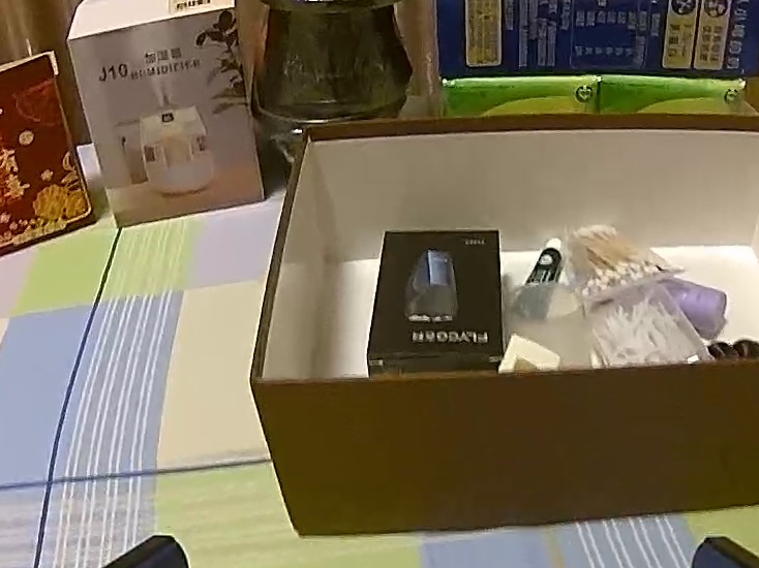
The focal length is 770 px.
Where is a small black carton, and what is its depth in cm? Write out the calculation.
Location: (435, 317)
Edges: (375, 303), (501, 299)
Size in the image = √((501 - 375)² + (303 - 299)²) = 126 px
True size ≈ 7.8 cm
Distance from the camera = focal length · true size / size in the image = 770 · 7.8 / 126 = 47.7 cm
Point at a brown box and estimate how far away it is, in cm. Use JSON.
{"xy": [469, 447], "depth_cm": 35.5}
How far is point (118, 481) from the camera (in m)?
0.433
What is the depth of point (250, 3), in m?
0.561
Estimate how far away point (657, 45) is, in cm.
58.1
